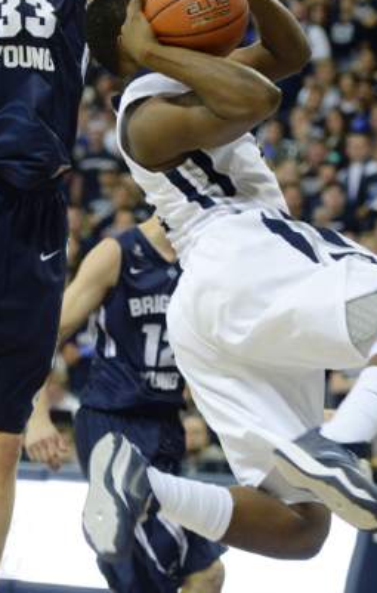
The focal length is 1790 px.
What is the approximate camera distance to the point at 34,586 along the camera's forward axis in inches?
471

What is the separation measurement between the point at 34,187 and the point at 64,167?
0.34 ft

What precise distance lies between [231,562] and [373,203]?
12.9ft

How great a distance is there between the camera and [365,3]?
17287 mm

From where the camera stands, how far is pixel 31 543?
477 inches

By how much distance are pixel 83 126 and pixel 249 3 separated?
12.6 m

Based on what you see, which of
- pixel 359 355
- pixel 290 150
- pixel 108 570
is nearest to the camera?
pixel 359 355

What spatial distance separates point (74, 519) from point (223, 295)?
7.11 metres

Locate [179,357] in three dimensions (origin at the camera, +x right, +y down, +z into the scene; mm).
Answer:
(-27, 182, 5373)

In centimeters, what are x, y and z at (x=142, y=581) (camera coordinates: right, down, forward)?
(-17, 107, 676)

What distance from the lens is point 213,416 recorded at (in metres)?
5.35

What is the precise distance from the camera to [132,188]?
15928mm

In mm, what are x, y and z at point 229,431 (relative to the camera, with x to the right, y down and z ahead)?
(122, 397, 5304)

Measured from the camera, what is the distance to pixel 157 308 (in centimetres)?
707

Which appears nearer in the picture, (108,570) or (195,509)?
(195,509)

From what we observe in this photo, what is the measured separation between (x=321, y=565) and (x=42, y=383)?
642cm

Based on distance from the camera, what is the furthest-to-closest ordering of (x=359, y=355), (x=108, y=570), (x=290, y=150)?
(x=290, y=150) > (x=108, y=570) > (x=359, y=355)

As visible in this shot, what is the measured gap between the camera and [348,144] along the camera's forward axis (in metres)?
15.3

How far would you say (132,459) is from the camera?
5019 mm

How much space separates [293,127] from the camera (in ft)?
52.8

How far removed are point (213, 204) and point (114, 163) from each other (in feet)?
38.1

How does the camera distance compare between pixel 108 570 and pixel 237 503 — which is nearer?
pixel 237 503

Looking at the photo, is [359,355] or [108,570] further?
[108,570]
